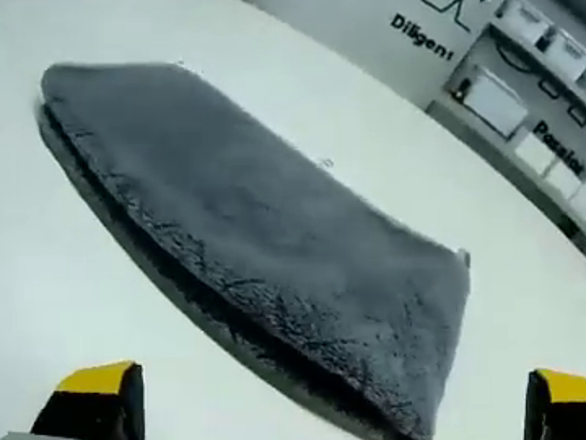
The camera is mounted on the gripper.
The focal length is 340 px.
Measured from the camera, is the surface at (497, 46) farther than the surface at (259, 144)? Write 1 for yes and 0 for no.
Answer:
1
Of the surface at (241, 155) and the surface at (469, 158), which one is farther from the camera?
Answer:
surface at (469, 158)
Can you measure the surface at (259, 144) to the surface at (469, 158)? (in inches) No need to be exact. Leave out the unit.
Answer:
24
